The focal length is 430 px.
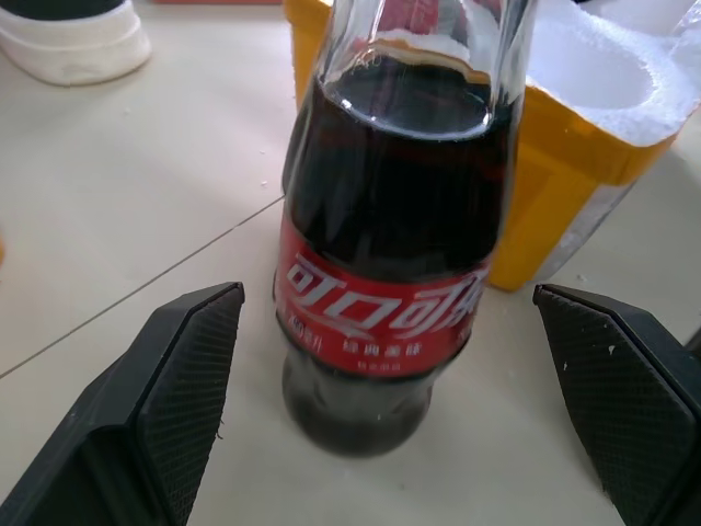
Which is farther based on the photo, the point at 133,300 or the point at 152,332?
the point at 133,300

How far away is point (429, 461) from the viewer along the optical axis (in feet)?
0.513

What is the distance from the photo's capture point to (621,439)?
69 millimetres

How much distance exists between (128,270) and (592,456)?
19.2 cm

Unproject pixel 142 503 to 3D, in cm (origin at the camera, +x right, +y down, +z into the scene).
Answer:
(-3.0, 3.4, 6.1)

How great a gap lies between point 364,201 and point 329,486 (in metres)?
0.110

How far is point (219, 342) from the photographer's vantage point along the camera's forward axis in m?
0.084

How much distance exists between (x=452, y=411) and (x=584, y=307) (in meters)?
0.100

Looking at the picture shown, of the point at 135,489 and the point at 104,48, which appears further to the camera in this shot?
the point at 104,48

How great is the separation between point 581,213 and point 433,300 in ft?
0.318

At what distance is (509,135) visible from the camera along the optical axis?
0.075 metres

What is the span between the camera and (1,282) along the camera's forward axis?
0.188m

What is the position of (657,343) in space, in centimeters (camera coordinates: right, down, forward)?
(4.8, 1.2, 6.8)

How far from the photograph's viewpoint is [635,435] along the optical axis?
0.216 ft

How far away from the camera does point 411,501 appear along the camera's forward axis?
14.8cm

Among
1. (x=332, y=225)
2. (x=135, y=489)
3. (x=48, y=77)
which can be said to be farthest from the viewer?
(x=48, y=77)

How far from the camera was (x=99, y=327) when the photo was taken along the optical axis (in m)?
0.180
